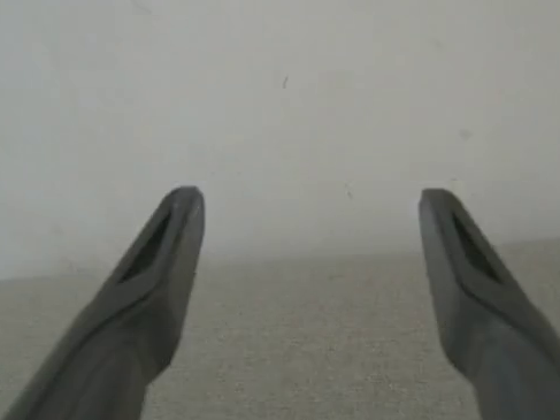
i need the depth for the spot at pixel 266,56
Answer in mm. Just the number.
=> 513
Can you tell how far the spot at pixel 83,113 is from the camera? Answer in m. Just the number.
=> 0.628
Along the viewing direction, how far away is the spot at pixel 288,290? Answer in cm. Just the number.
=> 42.6
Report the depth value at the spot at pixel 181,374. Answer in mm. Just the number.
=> 383
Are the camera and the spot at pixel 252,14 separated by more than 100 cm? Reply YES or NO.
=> NO
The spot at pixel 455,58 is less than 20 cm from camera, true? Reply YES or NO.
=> NO
